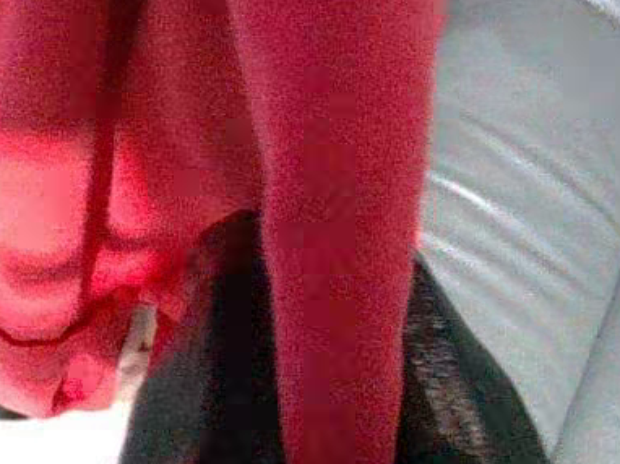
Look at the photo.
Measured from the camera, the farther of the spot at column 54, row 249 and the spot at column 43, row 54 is the spot at column 54, row 249.
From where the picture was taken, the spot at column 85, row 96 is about 8.0 centimeters away.
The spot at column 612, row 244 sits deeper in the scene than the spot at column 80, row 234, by 40.9 centimeters.
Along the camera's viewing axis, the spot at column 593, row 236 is 50.5 centimeters out.
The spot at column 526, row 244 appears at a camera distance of 48.3 centimeters.
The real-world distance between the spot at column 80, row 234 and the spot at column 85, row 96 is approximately 3.0 centimeters.
